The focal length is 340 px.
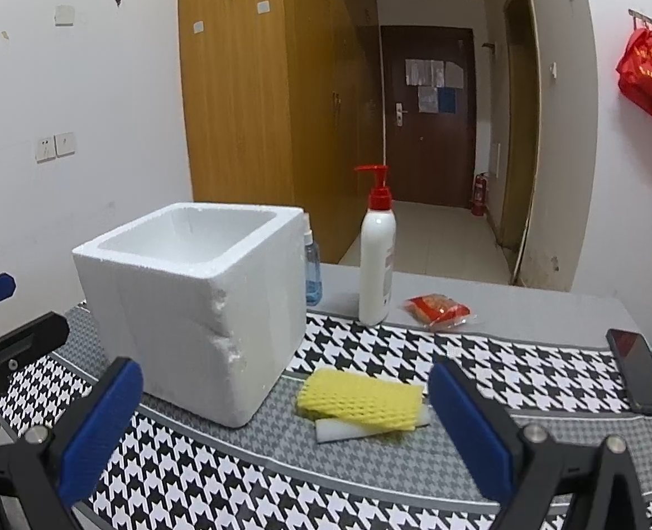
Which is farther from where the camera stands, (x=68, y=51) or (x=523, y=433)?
(x=68, y=51)

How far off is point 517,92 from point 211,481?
2883 mm

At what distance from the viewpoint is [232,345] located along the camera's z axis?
0.246 m

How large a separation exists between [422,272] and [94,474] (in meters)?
2.295

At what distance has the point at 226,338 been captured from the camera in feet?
0.787

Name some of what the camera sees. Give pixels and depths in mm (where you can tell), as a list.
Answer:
- red packet (437, 309): 429 mm
- yellow foam net (359, 398)
- small blue spray bottle (312, 272)
- white foam strip (340, 431): 274 mm
- dark phone (638, 370)

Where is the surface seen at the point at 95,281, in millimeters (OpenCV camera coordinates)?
(-204, 15, 255)

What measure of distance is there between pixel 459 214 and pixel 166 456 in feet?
11.936

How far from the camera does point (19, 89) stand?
666 mm

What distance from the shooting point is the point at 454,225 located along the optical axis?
10.209 ft

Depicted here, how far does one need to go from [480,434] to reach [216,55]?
1.698 m

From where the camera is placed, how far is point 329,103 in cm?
181.8

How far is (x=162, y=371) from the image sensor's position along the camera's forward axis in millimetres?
272

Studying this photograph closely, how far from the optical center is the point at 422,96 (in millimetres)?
3307

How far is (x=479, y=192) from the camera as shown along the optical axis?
3.354 metres

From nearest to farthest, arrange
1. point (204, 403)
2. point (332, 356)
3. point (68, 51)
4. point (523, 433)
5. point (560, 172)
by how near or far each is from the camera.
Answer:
point (523, 433) < point (204, 403) < point (332, 356) < point (68, 51) < point (560, 172)

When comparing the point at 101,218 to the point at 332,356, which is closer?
the point at 332,356

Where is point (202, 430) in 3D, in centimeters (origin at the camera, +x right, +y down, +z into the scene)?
(-11.1, 15.6, 27.9)
